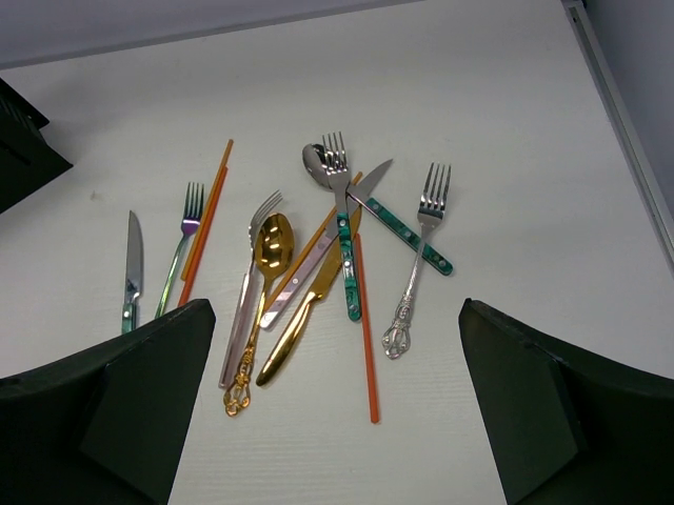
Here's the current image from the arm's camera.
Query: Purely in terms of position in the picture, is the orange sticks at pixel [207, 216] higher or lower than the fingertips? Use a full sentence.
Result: In the picture, the orange sticks at pixel [207, 216] appears higher than the fingertips.
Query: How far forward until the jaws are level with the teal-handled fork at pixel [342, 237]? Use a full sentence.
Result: The fingertips would come level with the teal-handled fork at pixel [342, 237] after a forward move of 21.0 cm.
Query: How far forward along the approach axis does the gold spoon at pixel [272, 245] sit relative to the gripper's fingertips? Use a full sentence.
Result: Along the gripper's pointing direction, the gold spoon at pixel [272, 245] lies ahead of the fingertips by 19.9 cm.
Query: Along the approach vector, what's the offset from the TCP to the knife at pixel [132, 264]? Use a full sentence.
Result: Along where the gripper points, the separation between its tips and the knife at pixel [132, 264] is 20.9 cm.
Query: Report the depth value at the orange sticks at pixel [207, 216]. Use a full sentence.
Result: The depth of the orange sticks at pixel [207, 216] is 47.4 cm.
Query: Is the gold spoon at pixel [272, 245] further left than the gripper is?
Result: yes
